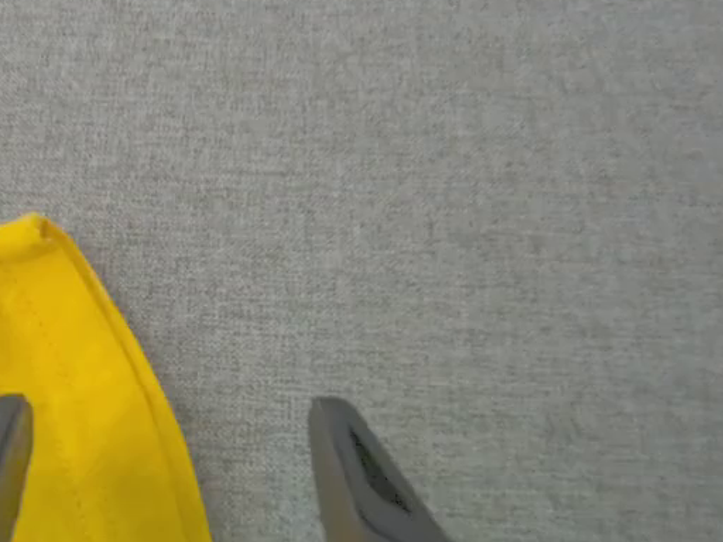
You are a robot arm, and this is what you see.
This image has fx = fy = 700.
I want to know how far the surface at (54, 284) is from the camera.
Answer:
12.5 cm from the camera.
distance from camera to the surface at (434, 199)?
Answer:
Its depth is about 16.0 cm.
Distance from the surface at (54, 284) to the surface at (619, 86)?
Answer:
About 13.7 cm apart.
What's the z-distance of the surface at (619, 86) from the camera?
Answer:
Estimated at 18.4 cm.
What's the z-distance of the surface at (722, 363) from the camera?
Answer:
I'd estimate 15.6 cm.
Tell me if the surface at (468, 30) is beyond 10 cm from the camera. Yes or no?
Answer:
yes
